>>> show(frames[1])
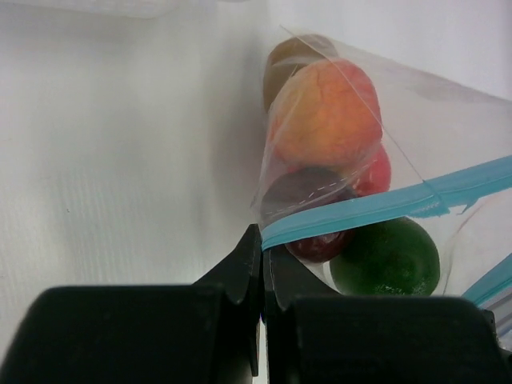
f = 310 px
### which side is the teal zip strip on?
right

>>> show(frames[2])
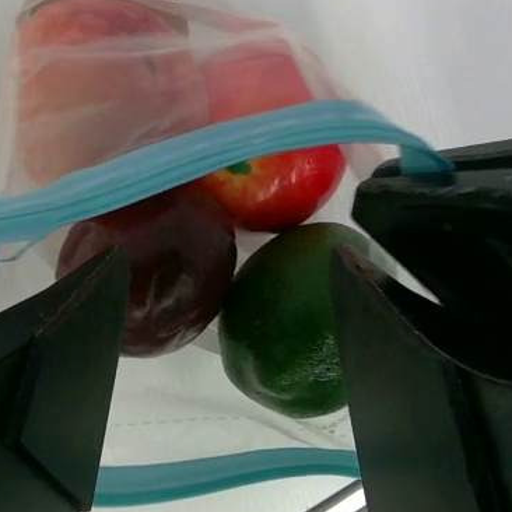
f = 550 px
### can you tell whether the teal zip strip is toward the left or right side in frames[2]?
left

